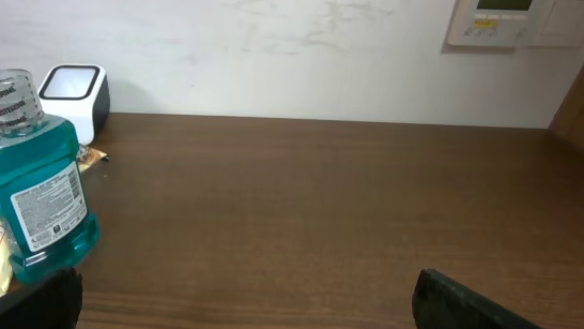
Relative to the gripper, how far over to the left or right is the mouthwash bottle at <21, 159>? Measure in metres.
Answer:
0.161 metres to the left.
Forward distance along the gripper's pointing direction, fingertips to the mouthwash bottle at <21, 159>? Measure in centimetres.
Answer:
15.1 centimetres ahead.
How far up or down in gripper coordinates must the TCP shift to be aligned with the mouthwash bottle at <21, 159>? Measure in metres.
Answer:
The gripper should go 0.032 metres down.
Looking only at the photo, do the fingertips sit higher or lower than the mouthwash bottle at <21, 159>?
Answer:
In the photo, the fingertips appear lower than the mouthwash bottle at <21, 159>.
